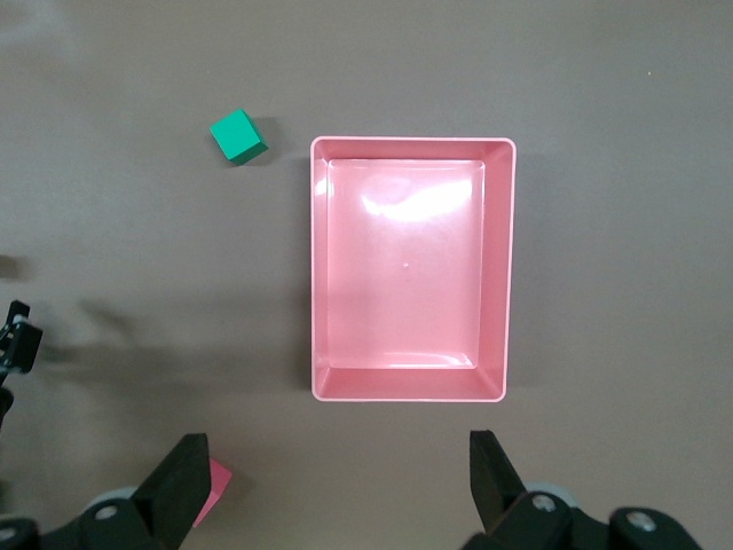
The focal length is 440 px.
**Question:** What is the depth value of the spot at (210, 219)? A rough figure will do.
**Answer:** It's roughly 63 cm from the lens.

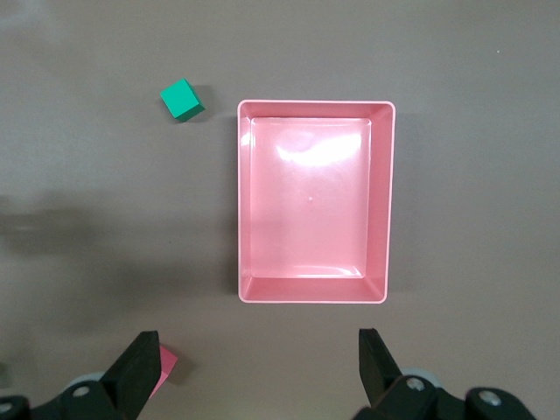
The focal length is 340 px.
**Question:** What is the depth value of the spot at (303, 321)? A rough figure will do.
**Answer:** It's roughly 66 cm from the lens.

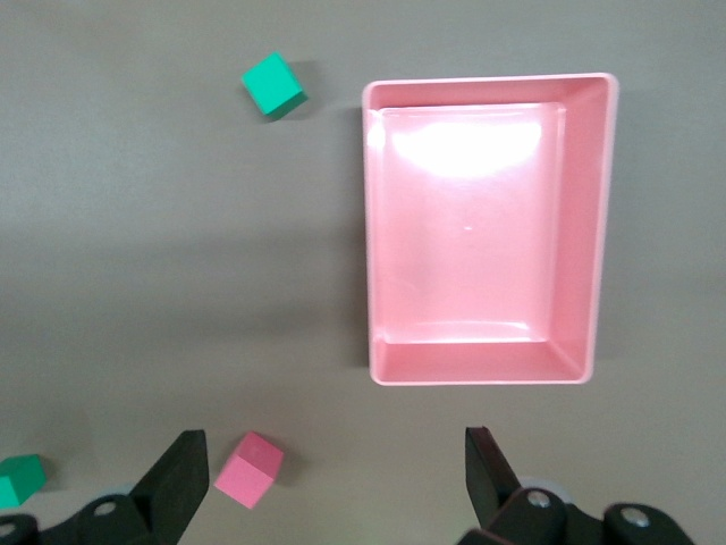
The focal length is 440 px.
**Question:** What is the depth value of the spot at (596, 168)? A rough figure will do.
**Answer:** It's roughly 46 cm from the lens.

